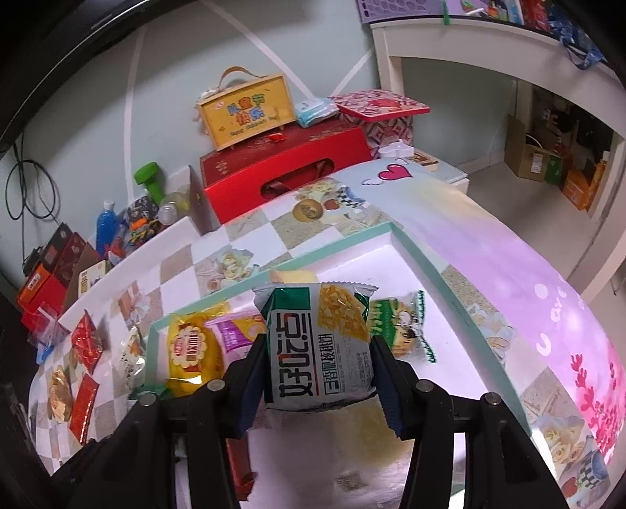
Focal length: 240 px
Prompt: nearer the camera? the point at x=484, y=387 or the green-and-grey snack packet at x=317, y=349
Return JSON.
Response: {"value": "green-and-grey snack packet at x=317, y=349"}

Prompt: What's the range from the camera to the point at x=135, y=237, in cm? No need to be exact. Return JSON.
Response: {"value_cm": 43}

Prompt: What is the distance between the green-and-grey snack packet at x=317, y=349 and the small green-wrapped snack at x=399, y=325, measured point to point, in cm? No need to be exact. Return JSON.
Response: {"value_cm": 9}

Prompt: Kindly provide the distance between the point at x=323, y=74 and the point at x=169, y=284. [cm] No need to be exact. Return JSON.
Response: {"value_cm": 65}

